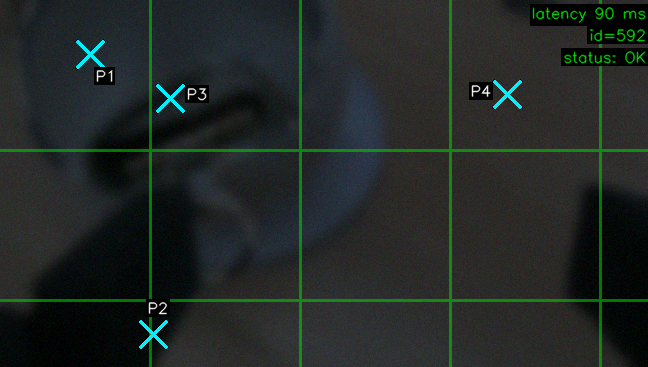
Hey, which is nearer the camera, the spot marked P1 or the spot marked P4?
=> The spot marked P1.
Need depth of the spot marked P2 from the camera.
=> Approximately 7.9 centimetres.
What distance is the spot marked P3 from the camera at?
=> Approximately 16.6 centimetres.
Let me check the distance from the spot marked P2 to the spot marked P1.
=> Approximately 18.6 centimetres.
